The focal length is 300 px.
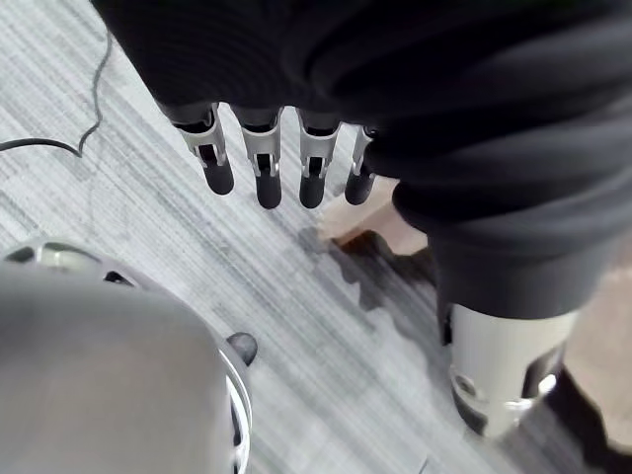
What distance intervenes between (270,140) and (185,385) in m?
0.169

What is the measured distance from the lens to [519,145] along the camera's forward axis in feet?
0.161

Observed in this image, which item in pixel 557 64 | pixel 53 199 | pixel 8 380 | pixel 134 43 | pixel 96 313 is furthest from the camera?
pixel 53 199

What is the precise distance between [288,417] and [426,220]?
0.572 m

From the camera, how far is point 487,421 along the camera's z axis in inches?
3.45

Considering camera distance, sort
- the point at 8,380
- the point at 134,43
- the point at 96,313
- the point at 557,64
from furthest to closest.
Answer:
1. the point at 96,313
2. the point at 8,380
3. the point at 134,43
4. the point at 557,64

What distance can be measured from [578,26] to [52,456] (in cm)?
21.4

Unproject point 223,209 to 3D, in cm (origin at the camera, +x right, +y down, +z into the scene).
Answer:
(-19.7, -7.0, 58.8)

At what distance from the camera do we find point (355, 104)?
0.209ft

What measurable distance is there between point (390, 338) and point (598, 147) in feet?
2.015

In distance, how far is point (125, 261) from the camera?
521 mm

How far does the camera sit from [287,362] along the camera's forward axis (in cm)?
55.9

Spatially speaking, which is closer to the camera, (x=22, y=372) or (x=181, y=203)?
(x=22, y=372)

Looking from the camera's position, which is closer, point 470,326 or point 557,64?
point 557,64

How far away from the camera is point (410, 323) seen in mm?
635

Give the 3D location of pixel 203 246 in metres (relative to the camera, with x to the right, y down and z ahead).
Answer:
(-0.226, 0.001, 0.564)

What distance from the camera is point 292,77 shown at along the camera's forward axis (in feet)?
0.226

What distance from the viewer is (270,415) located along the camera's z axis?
1.744 ft

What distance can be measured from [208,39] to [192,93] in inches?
0.93

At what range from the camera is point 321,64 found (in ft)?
0.198

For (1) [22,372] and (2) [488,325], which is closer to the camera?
(2) [488,325]

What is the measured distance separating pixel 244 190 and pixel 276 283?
0.658ft

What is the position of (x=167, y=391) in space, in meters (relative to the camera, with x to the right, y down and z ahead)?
(-0.097, 0.091, 0.187)
